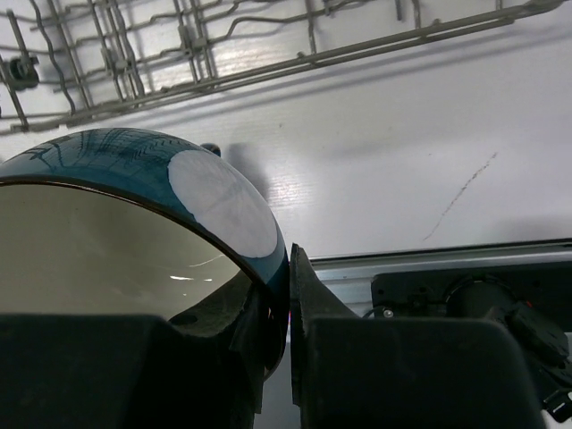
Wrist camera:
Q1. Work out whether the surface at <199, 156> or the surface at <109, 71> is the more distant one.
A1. The surface at <109, 71>.

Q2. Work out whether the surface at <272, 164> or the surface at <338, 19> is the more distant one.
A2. The surface at <272, 164>.

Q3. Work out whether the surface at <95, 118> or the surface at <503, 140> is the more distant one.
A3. The surface at <95, 118>.

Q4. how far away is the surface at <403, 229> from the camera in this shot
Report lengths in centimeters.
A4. Approx. 33.9 cm.

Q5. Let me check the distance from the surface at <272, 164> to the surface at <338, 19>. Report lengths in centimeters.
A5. Approx. 13.9 cm.

